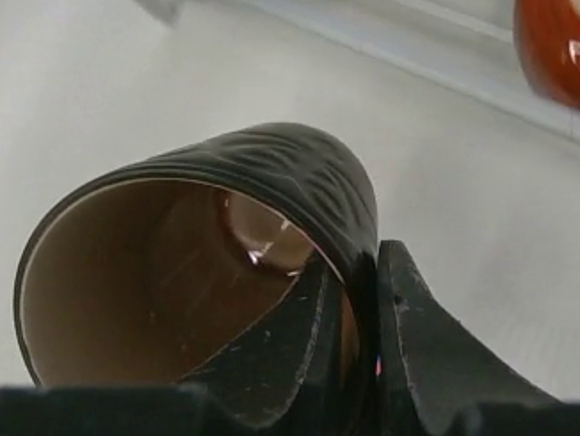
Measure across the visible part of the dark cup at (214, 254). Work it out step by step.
Physical size ~ 6.6 cm
Edges: (24, 254), (376, 254)
Size in pixels = 376 - 24 = 352 px
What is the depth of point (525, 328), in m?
0.280
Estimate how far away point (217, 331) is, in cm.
17.1
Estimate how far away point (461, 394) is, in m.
0.074
